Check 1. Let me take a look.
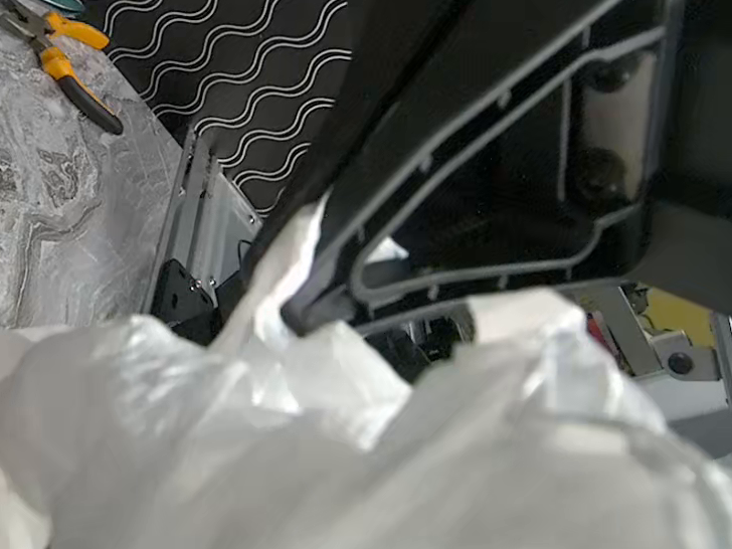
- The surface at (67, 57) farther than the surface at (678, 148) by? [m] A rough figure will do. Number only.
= 0.38
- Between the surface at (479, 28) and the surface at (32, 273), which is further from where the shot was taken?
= surface at (32, 273)
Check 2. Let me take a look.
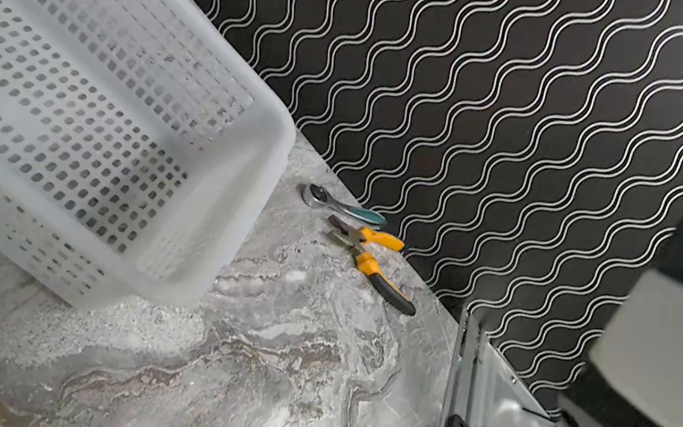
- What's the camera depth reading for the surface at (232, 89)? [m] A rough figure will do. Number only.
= 0.51
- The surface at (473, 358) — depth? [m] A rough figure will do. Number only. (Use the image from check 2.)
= 0.76
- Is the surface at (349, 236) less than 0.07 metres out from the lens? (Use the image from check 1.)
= Nope
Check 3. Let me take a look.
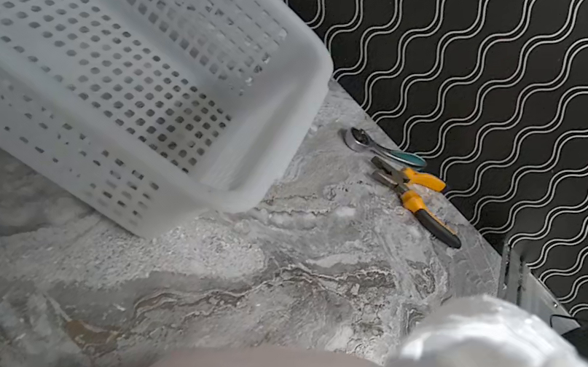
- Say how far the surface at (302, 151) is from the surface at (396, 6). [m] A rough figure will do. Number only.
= 0.26
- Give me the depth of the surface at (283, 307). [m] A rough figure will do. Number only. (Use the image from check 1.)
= 0.11
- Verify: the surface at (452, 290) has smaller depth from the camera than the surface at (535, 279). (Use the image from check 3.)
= Yep
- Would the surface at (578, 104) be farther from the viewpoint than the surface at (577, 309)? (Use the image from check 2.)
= Nope
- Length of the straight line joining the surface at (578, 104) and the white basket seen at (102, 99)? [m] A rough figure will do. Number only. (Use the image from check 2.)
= 0.52
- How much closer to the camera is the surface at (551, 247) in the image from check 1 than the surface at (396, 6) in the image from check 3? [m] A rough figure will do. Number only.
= 0.54
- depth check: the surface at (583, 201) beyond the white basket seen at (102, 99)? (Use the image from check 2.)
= Yep
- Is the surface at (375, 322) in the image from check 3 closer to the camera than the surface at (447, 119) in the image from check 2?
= Yep
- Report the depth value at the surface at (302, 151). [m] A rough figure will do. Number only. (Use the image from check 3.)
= 0.57
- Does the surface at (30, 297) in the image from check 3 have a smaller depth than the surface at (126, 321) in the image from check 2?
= Yep
